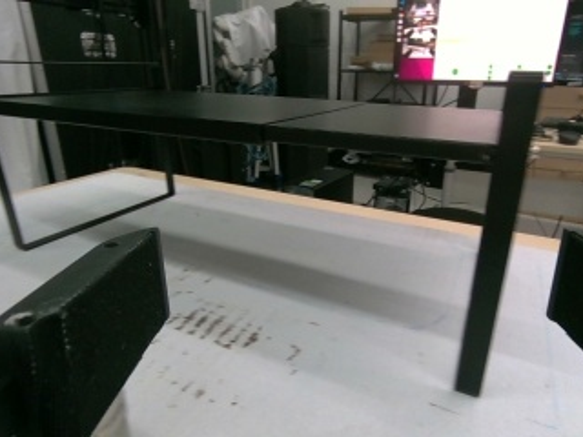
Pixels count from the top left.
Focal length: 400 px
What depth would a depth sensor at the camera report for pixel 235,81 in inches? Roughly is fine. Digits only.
105
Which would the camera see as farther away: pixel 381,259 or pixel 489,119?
pixel 381,259
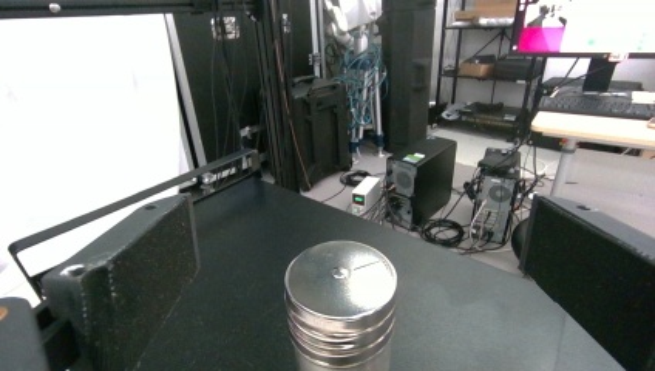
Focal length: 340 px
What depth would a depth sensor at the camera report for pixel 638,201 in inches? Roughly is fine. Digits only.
47
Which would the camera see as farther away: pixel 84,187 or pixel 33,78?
pixel 84,187
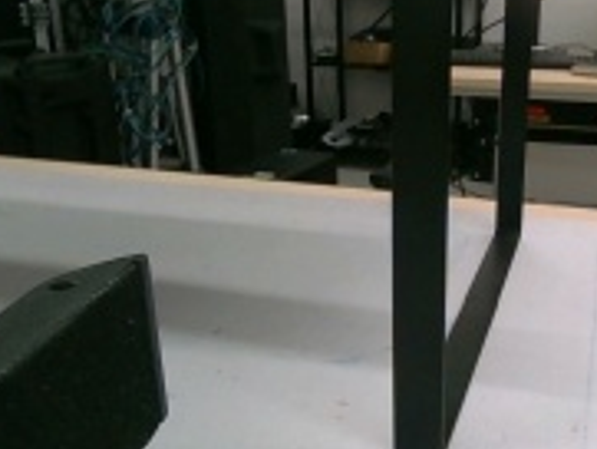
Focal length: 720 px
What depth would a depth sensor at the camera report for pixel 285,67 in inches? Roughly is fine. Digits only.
105
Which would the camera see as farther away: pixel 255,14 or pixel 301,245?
pixel 255,14
